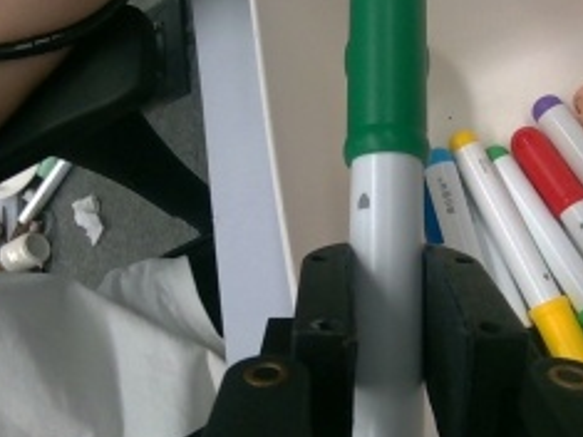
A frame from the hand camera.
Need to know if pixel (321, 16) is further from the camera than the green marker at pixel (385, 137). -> Yes
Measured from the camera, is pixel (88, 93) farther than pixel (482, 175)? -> Yes
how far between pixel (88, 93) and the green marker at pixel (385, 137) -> Roughly 13.7 in
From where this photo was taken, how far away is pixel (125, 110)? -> Roughly 15.6 in
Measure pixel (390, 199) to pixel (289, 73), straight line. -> Roughly 3.7 in
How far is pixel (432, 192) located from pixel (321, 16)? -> Roughly 3.7 in
